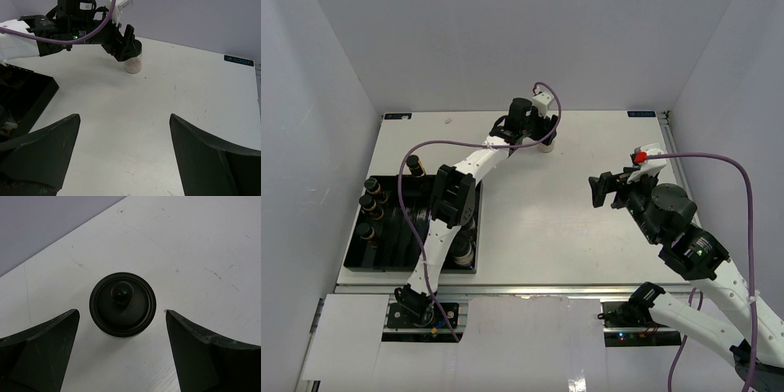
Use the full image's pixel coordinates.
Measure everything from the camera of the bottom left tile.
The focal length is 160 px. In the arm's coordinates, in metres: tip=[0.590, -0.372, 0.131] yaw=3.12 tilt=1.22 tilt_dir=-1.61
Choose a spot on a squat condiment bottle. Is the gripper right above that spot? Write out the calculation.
Squat condiment bottle: pixel (123, 304)
Where the gripper would land: (121, 313)
Error right in the picture ≈ 0.001 m
Error up in the picture ≈ 0.001 m
Picture right, in the arm's axes = (cos(yaw), sin(yaw)) = (cos(3.12), sin(3.12)) = (-1.000, 0.022)
Picture up, in the arm's axes = (-sin(yaw), cos(yaw)) = (-0.022, -1.000)
Move = error right × picture right + error up × picture up = 0.001 × (-1.000, 0.022) + 0.001 × (-0.022, -1.000) = (-0.001, -0.001) m
Target = tip + move = (0.590, -0.372) + (-0.001, -0.001) = (0.589, -0.373) m
Length of the move = √((-0.001)² + (-0.001)²) = 0.001 m
Lined up (within 0.02 m)? 0.001 < 0.02, so yes
